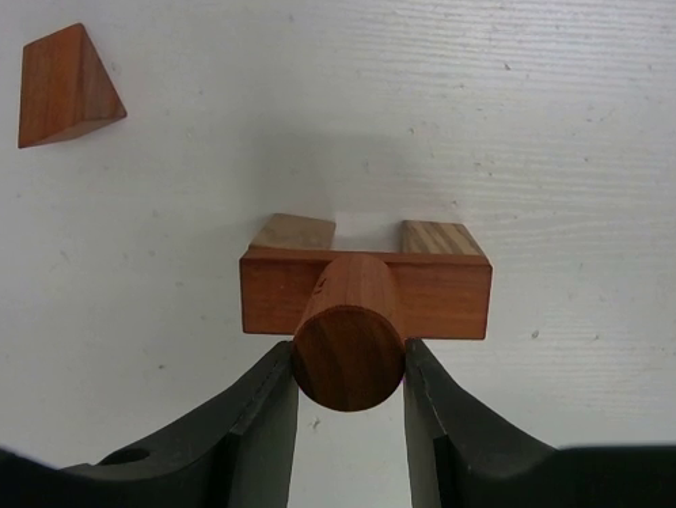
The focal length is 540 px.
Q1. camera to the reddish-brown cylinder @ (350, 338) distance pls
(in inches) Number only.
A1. 5

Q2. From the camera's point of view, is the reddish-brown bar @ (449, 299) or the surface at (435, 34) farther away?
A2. surface at (435, 34)

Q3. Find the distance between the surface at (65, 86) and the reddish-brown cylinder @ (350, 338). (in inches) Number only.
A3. 7

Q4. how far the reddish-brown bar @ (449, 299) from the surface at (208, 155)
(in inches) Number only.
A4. 5

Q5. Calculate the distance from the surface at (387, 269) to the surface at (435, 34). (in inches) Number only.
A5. 5

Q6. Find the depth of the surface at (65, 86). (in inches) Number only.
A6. 9

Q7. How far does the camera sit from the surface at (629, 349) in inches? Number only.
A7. 11

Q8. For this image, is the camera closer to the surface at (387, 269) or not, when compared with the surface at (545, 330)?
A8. Yes

